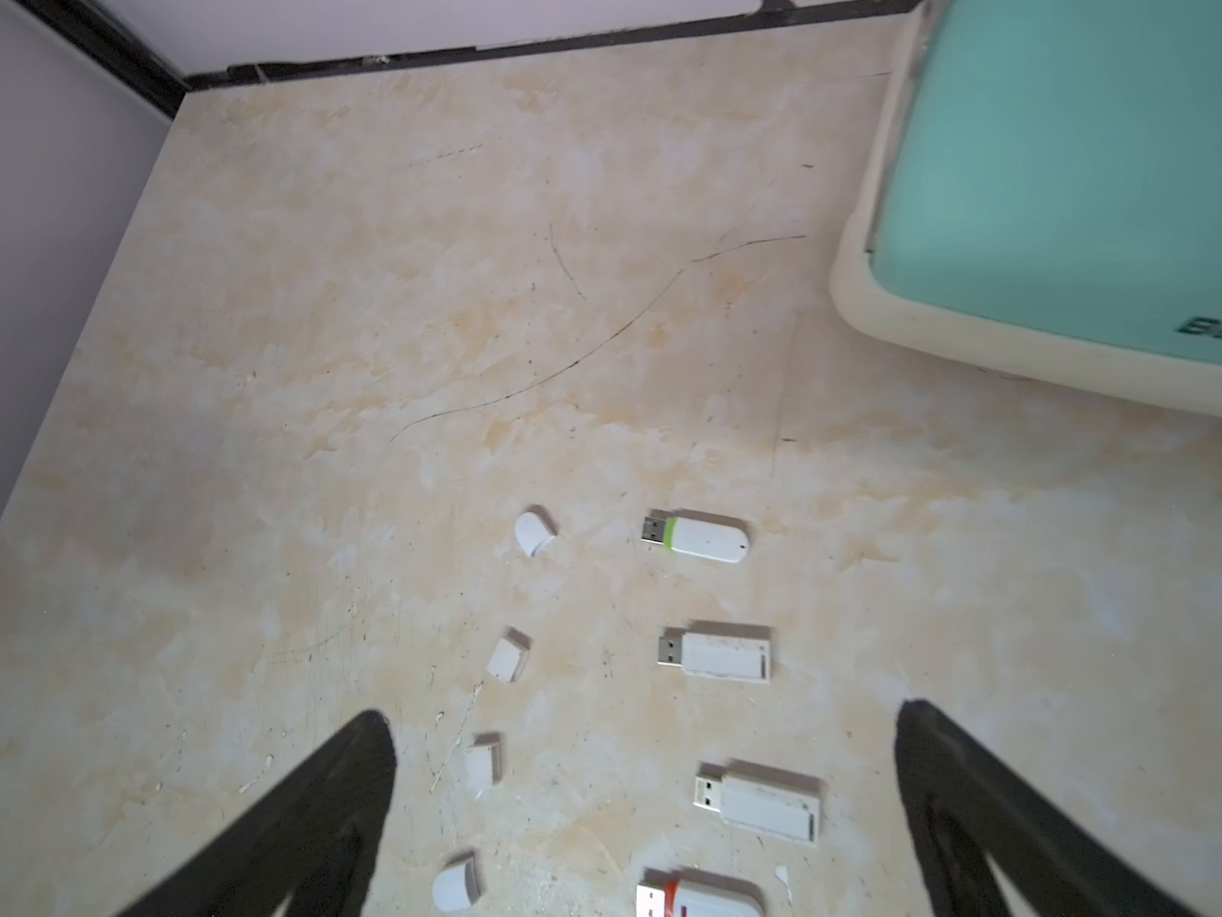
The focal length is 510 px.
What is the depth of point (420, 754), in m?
0.282
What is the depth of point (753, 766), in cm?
23.5
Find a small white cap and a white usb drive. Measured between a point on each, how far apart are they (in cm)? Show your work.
Small white cap: pixel (534, 533), depth ≈ 28.8 cm
White usb drive: pixel (692, 536), depth ≈ 26.2 cm
Offset in the image plane ≈ 8.6 cm
Depth offset = 28.8 - 26.2 = 2.6 cm
Total distance = sqrt(offset in the image plane^2 + depth offset^2) = sqrt(8.6^2 + 2.6^2) = 9.0 cm
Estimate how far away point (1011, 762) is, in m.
0.209
